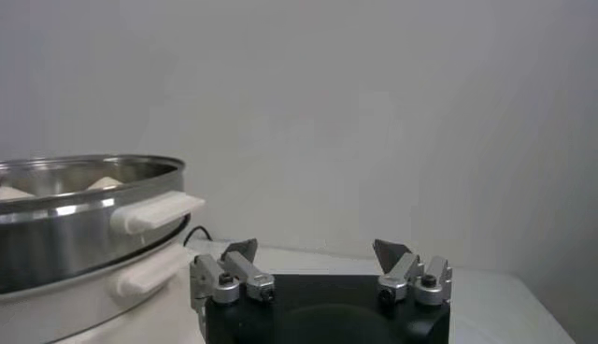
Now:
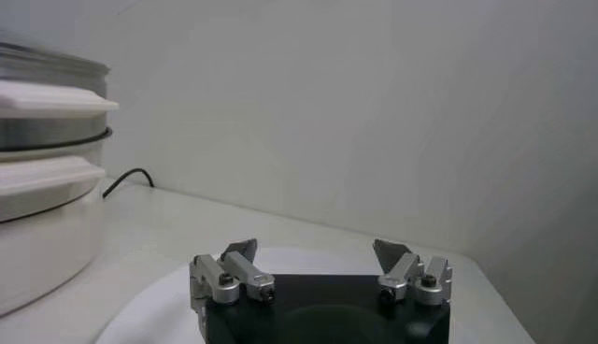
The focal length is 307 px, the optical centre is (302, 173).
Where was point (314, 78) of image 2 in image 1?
[343, 129]
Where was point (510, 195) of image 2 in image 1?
[543, 213]
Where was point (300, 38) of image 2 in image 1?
[326, 97]
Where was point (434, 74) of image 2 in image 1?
[452, 113]
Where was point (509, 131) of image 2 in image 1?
[532, 155]
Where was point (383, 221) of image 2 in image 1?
[424, 249]
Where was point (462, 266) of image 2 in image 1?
[505, 284]
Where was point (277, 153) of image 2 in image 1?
[319, 199]
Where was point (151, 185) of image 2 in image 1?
[209, 239]
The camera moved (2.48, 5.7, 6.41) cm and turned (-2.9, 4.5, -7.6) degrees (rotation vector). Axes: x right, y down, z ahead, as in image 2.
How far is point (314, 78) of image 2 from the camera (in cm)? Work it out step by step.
Same point in image 1: (343, 129)
Lens distortion: small
Without the rotation = (343, 129) rotated by (2.9, -4.5, 7.6) degrees = (325, 118)
Shift in y = 118 - 78 = 40 px
Pixels from centre = 118 - 173 = -55 px
Depth = (focal length * move down - pixels from centre * move ahead) / shift = (307 * 5.7 - (-55) * 6.41) / 40 = (1749.9 - (-352.55)) / 40 = 2102.45 / 40 = 52.6 cm
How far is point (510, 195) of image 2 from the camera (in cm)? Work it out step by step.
Same point in image 1: (543, 213)
Lens distortion: small
Without the rotation = (543, 213) rotated by (2.9, -4.5, 7.6) degrees = (499, 224)
Shift in y = 224 - 195 = 29 px
Pixels from centre = 224 - 173 = 51 px
Depth = (focal length * move down - pixels from centre * move ahead) / shift = (307 * 5.7 - 51 * 6.41) / 29 = (1749.9 - 326.91) / 29 = 1422.99 / 29 = 49.1 cm
